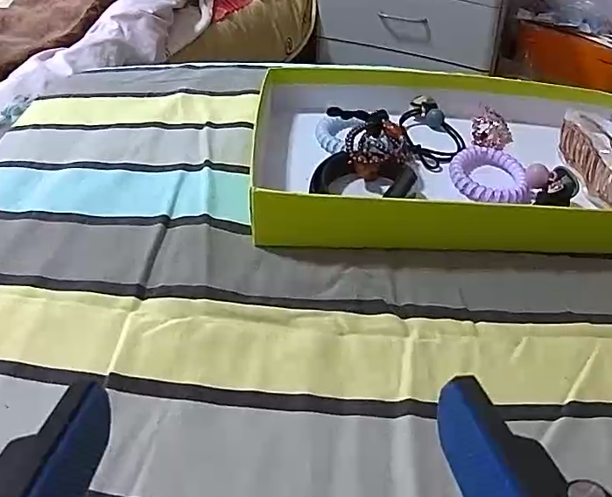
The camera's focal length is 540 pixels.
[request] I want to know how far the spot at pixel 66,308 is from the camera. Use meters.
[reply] Roughly 0.230 metres from the viewpoint.
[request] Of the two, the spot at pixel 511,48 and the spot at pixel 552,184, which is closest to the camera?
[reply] The spot at pixel 552,184 is closer.
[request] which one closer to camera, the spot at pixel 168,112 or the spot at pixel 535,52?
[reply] The spot at pixel 168,112 sits closer.
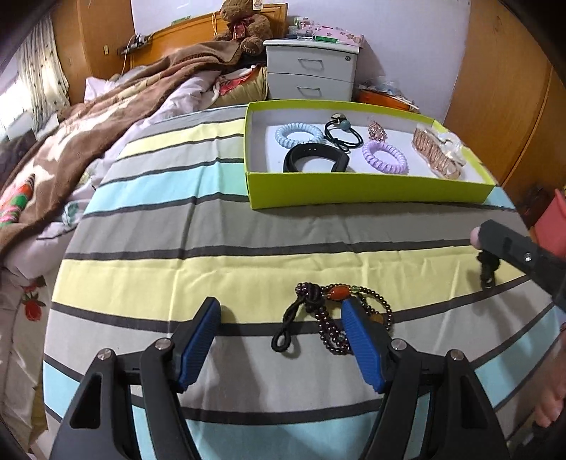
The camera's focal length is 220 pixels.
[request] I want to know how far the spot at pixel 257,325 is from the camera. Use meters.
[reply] Roughly 0.115 metres from the viewpoint.
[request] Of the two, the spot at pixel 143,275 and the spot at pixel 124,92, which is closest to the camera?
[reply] The spot at pixel 143,275 is closer.
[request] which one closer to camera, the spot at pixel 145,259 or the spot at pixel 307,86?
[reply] The spot at pixel 145,259 sits closer.
